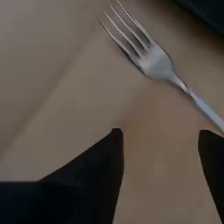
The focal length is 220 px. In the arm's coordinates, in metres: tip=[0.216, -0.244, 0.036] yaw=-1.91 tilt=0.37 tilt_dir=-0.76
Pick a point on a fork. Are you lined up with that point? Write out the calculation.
Fork: at (160, 62)
Spot straight below the gripper: (147, 128)
Error right in the picture ≈ 0.009 m
Error up in the picture ≈ 0.047 m
Picture right, in the arm's axes = (cos(yaw), sin(yaw)) = (cos(-1.91), sin(-1.91)) = (-0.333, -0.943)
Picture up, in the arm's axes = (-sin(yaw), cos(yaw)) = (0.943, -0.333)
Move = error right * picture right + error up * picture up = 0.009 * (-0.333, -0.943) + 0.047 * (0.943, -0.333) = (0.041, -0.024) m
New position = tip + move = (0.216, -0.244) + (0.041, -0.024) = (0.257, -0.268) m
Length of the move = sqrt(0.041^2 + (-0.024)^2) = 0.048 m
Lined up (within 0.02 m)? 0.048 >= 0.02, so no
